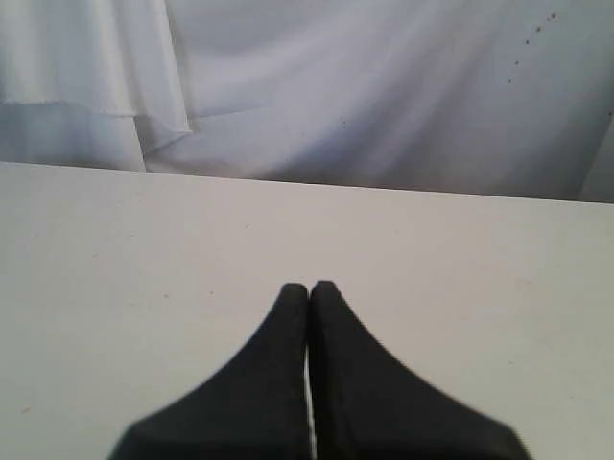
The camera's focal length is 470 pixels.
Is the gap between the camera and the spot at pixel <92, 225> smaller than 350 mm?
no
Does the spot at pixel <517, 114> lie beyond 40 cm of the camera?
yes
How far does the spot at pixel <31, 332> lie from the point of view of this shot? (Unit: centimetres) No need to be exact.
40
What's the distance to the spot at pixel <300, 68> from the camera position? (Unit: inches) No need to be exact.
28
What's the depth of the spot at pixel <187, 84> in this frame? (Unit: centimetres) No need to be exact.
72
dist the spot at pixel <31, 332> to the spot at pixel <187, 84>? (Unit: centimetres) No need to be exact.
44
